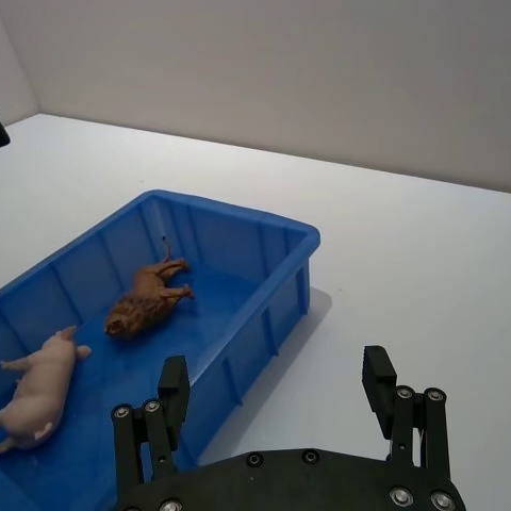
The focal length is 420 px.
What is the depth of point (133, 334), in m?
0.324
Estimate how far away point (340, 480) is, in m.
0.104
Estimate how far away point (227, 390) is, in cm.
26.1
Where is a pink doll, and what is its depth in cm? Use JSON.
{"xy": [36, 385], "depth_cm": 27.0}
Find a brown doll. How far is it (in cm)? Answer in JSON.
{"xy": [146, 300], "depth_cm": 32.9}
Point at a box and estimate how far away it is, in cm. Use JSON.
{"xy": [244, 219], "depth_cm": 33.5}
